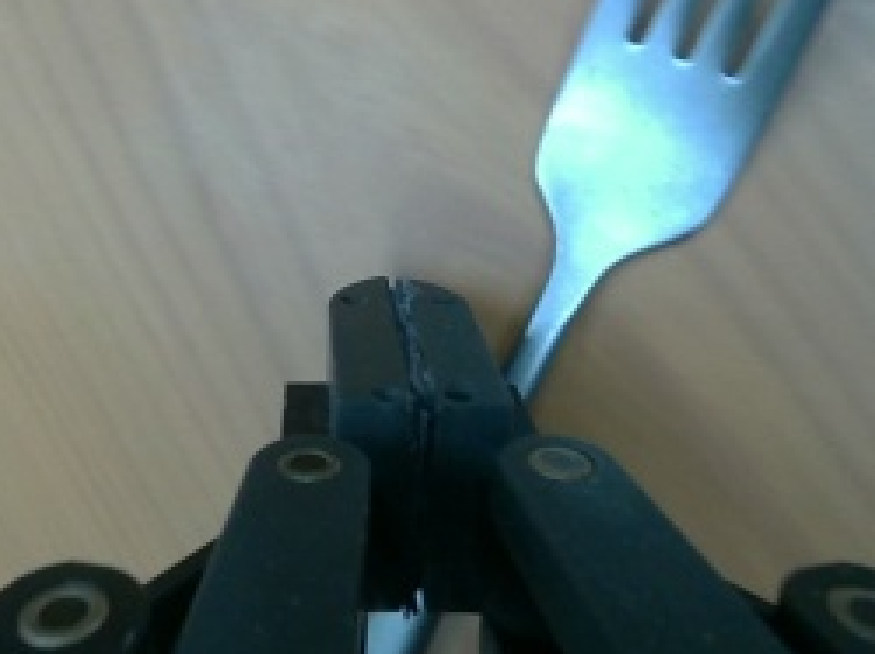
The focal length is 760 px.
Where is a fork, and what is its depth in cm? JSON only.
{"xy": [677, 82], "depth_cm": 9.5}
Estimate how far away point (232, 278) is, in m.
0.121
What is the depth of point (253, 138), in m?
0.118
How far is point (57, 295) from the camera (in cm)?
13.6
